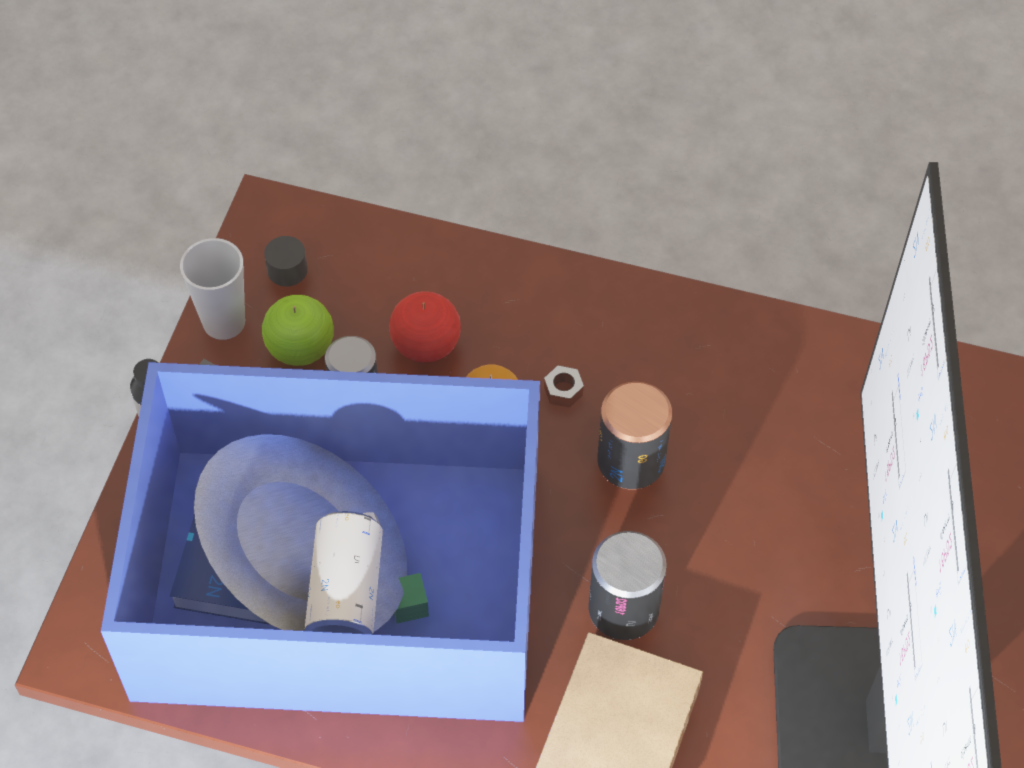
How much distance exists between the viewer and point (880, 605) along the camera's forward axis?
1.867 metres

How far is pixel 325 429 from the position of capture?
208.6cm

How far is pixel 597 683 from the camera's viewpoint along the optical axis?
1956mm

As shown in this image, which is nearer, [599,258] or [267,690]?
[267,690]

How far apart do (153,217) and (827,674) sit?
152.6 cm

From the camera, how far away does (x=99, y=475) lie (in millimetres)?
2867

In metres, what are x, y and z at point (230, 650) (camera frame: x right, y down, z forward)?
(-0.268, 0.254, 1.874)

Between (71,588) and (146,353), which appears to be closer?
(71,588)

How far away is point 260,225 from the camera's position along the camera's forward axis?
2.311 metres

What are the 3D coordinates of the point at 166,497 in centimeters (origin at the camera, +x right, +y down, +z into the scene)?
(-36.6, 12.0, 208.2)

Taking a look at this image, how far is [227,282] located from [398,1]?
52.95 inches

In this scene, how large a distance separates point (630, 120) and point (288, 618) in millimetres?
1516

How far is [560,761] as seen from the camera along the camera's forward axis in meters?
1.913

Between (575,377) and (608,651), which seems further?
(575,377)

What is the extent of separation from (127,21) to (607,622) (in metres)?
1.744

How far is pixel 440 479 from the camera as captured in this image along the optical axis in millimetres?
2130

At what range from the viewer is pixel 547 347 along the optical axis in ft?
7.295
